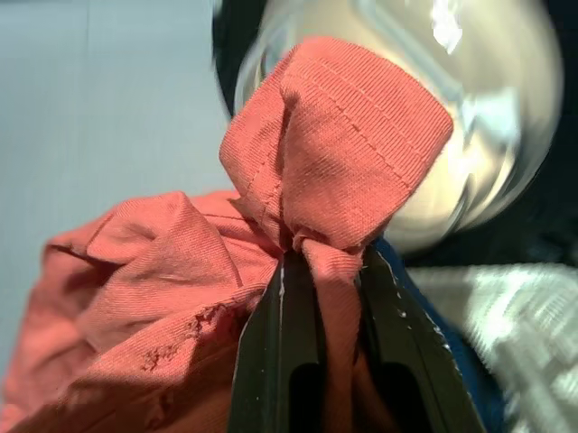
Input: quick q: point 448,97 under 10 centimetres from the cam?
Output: No
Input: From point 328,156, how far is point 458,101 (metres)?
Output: The distance is about 0.213 metres.
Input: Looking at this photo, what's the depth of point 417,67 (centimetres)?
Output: It's about 26.1 centimetres away.
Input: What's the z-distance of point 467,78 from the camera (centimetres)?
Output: Somewhere near 24.8 centimetres.
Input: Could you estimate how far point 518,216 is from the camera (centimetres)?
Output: 31.0 centimetres or so.
